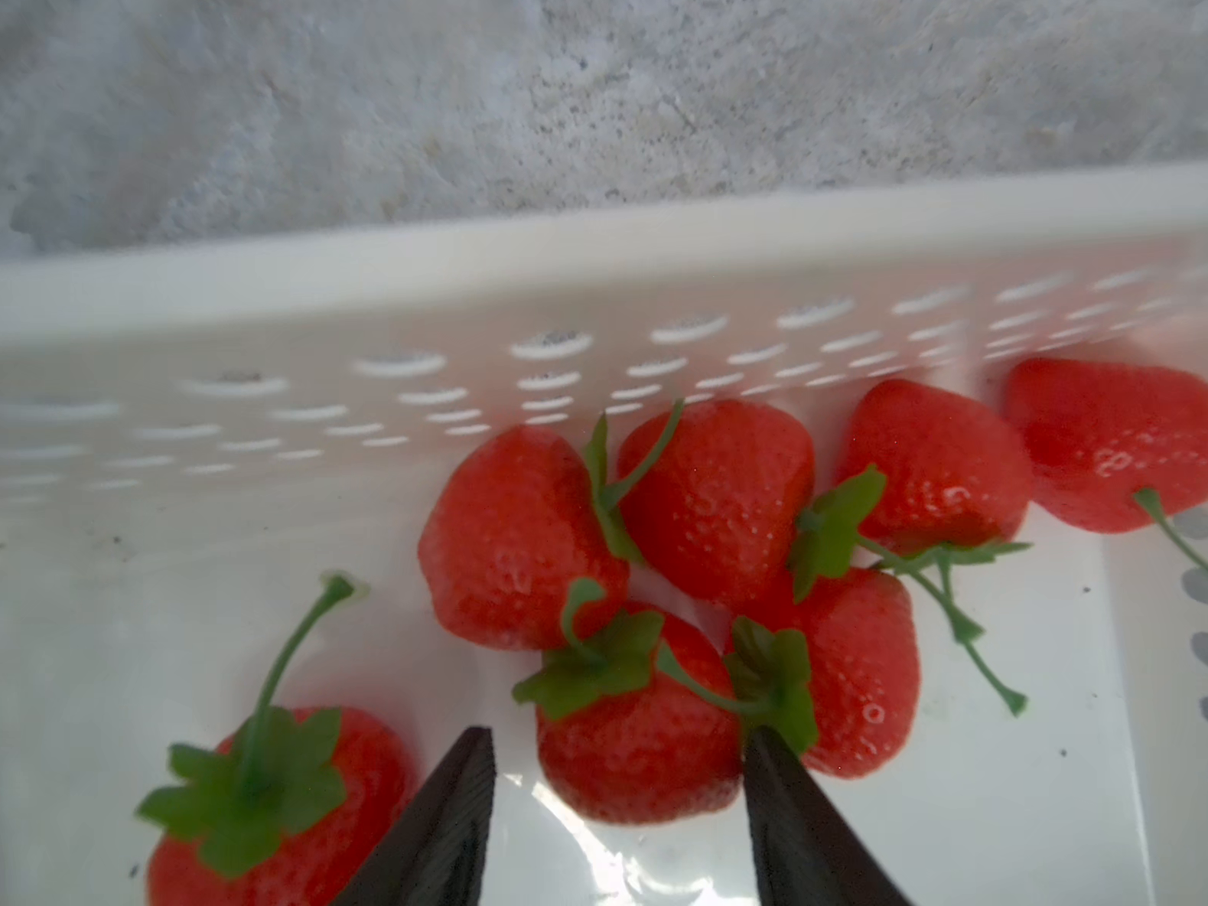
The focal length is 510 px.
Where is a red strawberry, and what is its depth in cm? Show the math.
Location: (854, 617)
Edge pixels: (821, 581), (885, 762)
Size in the image = √((885 - 821)² + (762 - 581)²) = 192 px
True size ≈ 3.4 cm
Distance = focal length · true size / size in the image = 510 · 3.4 / 192 = 9.0 cm
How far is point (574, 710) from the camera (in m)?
0.09
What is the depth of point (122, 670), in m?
0.11
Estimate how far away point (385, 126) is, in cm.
12.0
